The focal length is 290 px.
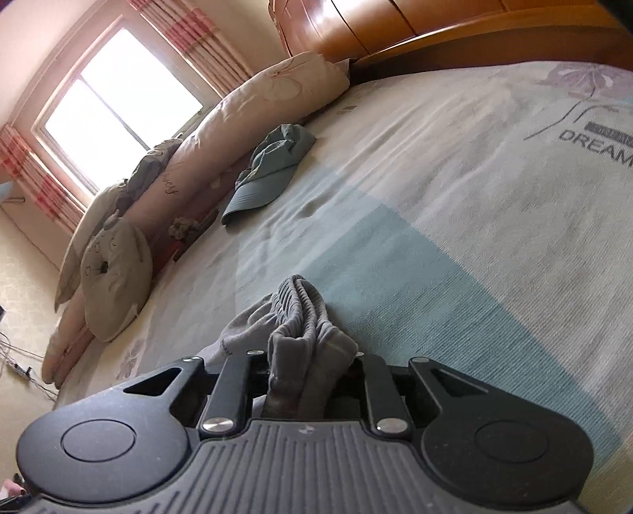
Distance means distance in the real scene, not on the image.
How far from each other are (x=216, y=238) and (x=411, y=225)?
422mm

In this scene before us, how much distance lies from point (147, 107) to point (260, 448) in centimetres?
285.5

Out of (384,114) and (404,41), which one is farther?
(404,41)

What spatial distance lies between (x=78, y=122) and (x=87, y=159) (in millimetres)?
404

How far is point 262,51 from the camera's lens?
1845mm

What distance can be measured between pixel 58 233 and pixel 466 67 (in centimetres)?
323.3

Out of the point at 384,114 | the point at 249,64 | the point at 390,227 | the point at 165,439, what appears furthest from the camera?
the point at 249,64

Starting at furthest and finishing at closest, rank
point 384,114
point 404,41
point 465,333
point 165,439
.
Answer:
point 404,41 > point 384,114 > point 465,333 > point 165,439

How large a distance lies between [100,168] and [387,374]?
3065 mm

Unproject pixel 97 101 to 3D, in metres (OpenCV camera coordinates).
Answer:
(-1.936, -1.570, 1.849)

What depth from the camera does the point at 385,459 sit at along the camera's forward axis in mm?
46

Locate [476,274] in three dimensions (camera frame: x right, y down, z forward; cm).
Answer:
(8.6, 0.1, 13.4)

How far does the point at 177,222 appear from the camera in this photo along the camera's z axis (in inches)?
26.69

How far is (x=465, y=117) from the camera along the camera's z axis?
238 millimetres

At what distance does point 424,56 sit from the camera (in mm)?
443

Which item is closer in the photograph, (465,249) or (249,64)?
(465,249)

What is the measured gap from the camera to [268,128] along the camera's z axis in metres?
0.709

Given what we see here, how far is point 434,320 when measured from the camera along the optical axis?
5.38 inches

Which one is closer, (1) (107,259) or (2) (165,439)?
(2) (165,439)

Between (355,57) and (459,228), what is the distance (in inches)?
32.69

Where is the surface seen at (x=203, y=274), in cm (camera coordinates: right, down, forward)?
(-16.7, 0.5, 45.1)

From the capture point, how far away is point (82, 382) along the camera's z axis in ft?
2.145

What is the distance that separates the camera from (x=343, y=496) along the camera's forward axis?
1.51 inches
